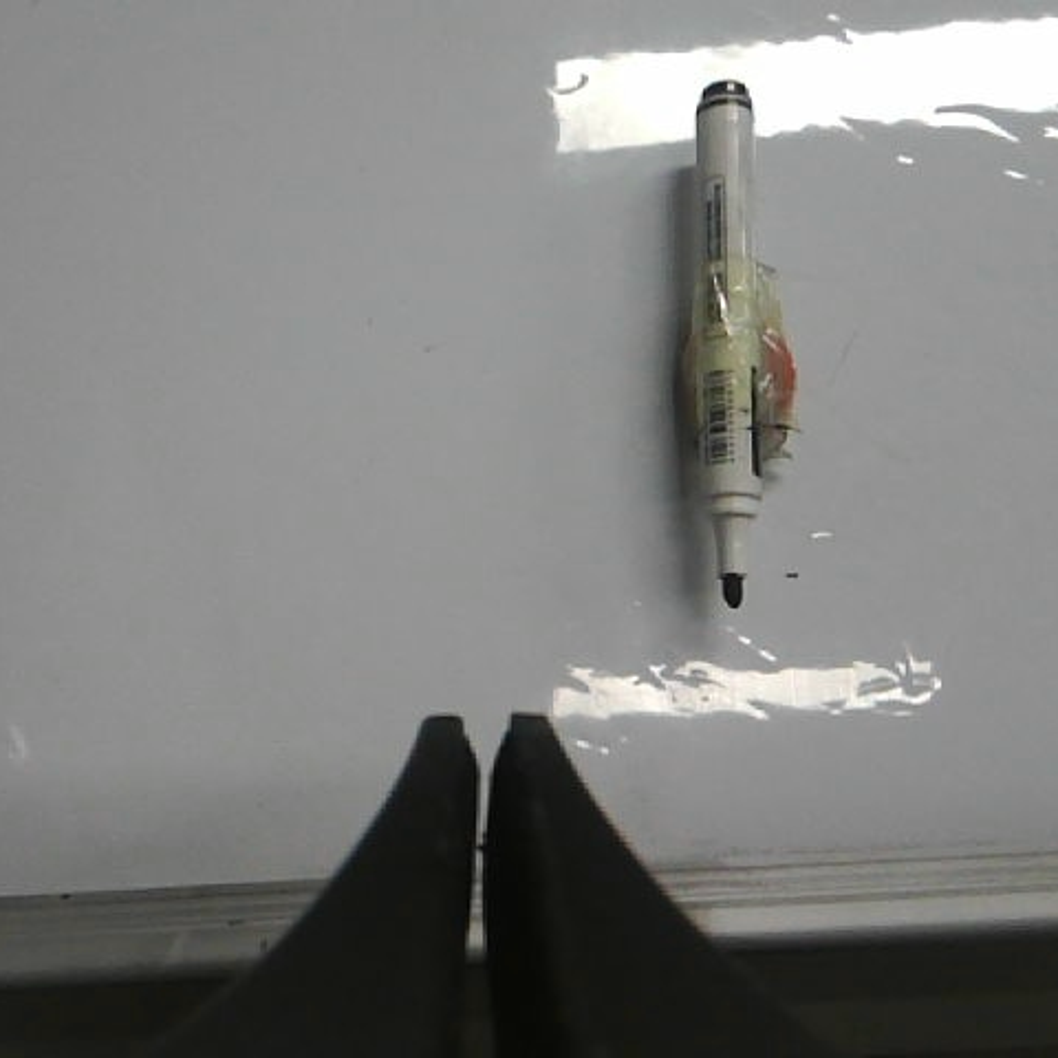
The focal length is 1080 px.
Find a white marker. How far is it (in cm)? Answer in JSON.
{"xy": [726, 340], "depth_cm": 26.8}
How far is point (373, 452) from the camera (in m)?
0.289
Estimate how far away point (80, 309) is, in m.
0.298
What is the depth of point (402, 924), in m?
0.075
